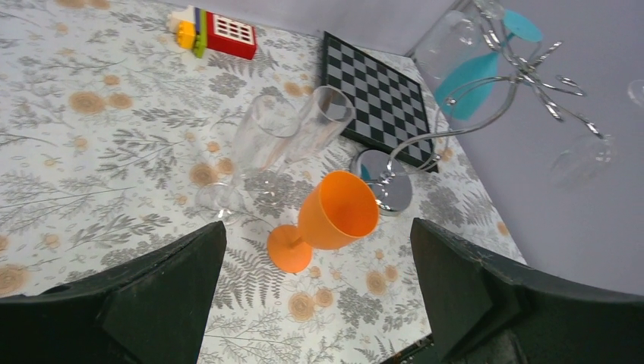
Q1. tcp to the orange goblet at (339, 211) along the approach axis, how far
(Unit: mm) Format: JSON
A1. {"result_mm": 167}

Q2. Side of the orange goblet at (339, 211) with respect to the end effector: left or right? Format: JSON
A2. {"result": "right"}

